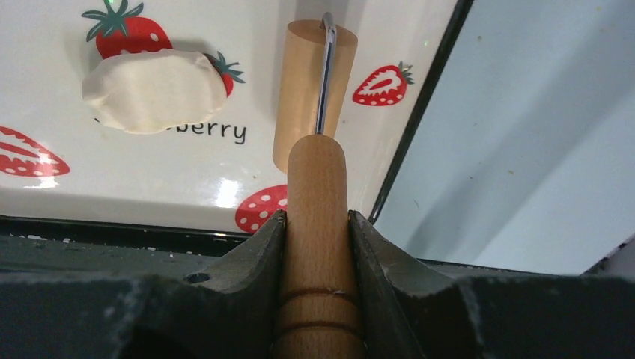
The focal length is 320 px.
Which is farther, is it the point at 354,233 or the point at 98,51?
the point at 98,51

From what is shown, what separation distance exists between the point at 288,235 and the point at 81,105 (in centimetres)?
19.8

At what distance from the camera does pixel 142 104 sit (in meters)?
0.217

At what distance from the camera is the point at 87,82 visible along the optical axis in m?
0.203

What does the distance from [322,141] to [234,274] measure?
0.300 ft

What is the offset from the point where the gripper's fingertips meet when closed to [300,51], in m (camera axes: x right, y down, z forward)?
(-0.010, -0.086, 0.020)

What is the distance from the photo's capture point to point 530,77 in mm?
238

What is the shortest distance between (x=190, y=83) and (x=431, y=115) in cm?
17.9

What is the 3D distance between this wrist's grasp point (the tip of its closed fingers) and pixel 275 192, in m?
0.145

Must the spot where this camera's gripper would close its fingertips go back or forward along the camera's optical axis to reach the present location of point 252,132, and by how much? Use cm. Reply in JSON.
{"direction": "forward", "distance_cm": 9.9}

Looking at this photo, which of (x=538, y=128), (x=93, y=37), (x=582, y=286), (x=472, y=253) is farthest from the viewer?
(x=472, y=253)

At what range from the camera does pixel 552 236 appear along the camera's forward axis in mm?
363

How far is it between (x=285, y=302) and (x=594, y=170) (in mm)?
342

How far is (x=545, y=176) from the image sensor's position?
30.4cm

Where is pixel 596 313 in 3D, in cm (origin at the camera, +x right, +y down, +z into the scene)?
(2.8, 1.3, 3.2)

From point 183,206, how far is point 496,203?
0.304m

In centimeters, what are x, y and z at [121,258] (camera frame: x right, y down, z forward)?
(-20.4, 8.0, 32.9)

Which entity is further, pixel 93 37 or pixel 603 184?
pixel 603 184

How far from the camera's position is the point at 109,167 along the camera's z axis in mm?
259

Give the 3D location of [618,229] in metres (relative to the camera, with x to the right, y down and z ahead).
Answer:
(0.340, 0.055, 0.363)

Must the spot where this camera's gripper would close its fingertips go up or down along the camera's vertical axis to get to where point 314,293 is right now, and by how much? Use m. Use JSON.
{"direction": "down", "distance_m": 0.019}

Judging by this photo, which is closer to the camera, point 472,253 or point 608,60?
point 608,60

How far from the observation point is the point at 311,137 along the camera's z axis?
0.159m

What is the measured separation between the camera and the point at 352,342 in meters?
0.094

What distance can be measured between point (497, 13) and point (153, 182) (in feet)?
0.941

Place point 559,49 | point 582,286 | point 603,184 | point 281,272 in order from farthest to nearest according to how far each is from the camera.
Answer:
point 603,184 > point 559,49 > point 281,272 > point 582,286

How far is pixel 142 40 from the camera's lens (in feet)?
0.659
